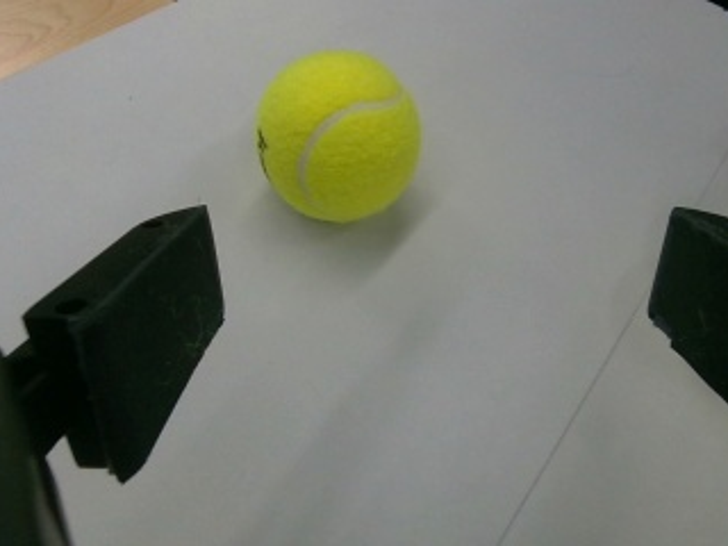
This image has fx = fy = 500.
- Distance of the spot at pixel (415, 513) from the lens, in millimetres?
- 162 millimetres
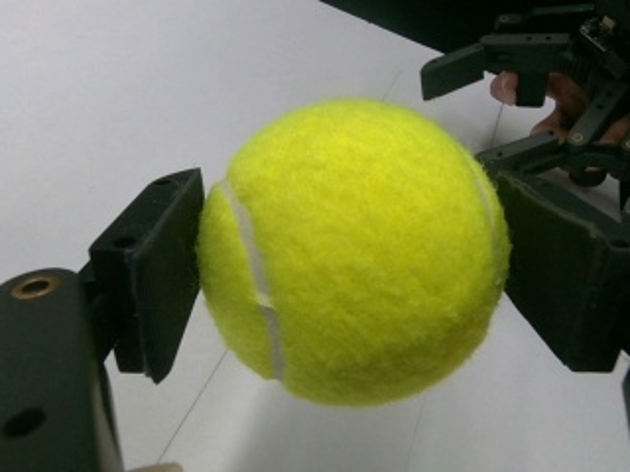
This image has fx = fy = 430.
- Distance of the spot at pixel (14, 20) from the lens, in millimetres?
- 302 millimetres
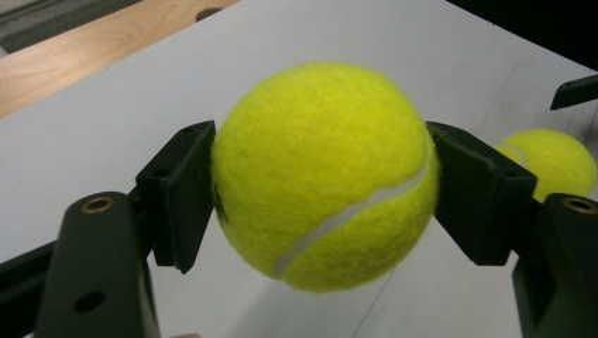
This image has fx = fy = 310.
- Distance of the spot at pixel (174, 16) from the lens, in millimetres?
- 369 millimetres
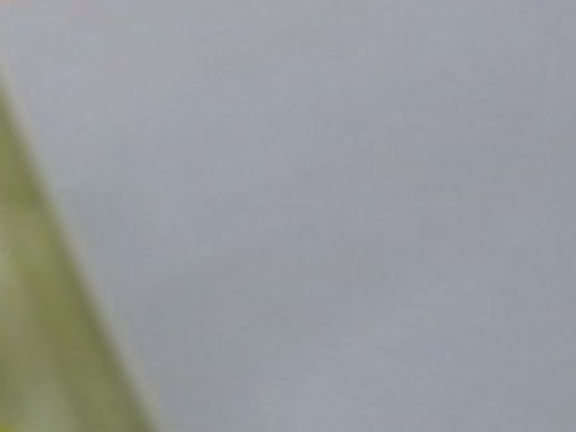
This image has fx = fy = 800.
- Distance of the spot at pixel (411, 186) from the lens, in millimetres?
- 313 millimetres
